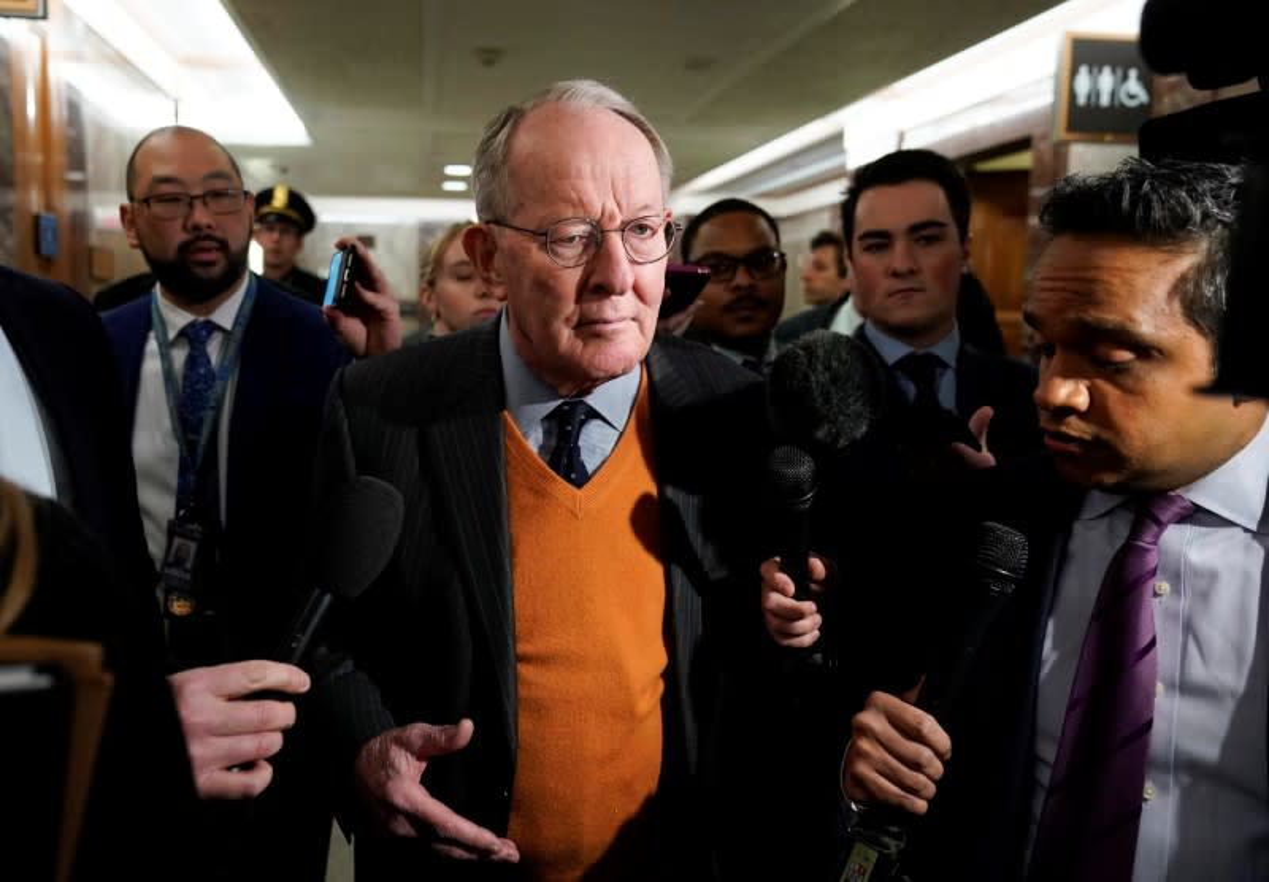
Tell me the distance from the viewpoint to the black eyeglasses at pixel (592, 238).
about 117.0 cm
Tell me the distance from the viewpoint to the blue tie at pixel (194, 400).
about 175.1 cm
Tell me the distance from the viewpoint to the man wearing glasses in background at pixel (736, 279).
about 202.6 cm
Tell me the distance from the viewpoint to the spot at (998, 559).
about 97.5 cm
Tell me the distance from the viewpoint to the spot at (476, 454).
about 118.9 cm
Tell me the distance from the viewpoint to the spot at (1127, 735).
about 99.3 cm
